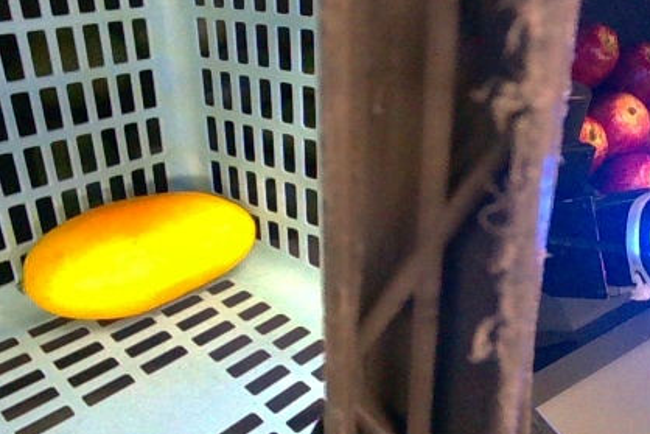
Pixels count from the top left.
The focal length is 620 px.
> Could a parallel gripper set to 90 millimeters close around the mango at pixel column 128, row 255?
yes
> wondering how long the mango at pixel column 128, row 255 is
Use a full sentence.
Judging from the image, the mango at pixel column 128, row 255 is about 117 millimeters long.
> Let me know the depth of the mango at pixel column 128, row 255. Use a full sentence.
Along the camera's viewing axis, the mango at pixel column 128, row 255 is 304 millimeters out.
